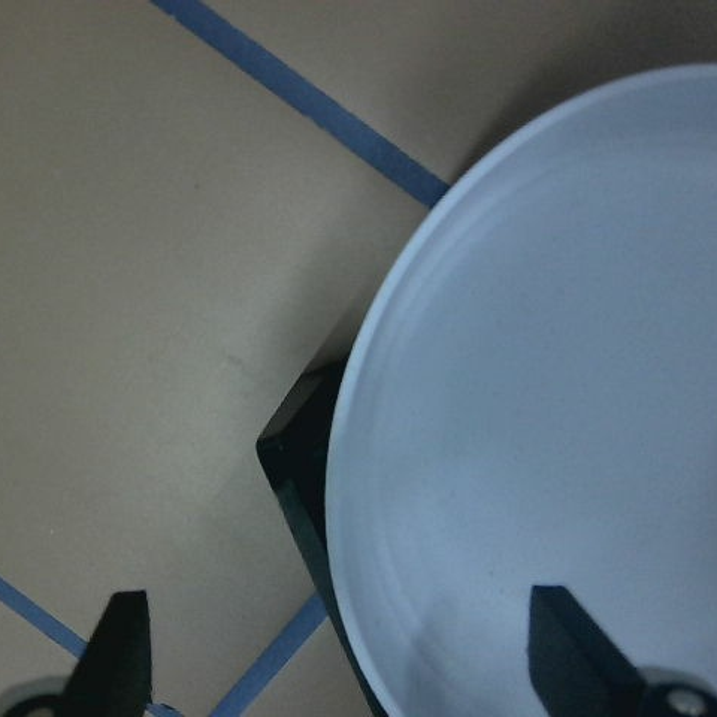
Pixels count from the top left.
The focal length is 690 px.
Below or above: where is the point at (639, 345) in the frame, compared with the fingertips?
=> above
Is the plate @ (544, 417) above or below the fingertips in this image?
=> above
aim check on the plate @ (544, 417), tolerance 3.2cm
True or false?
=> false
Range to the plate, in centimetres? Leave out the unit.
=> 20.5
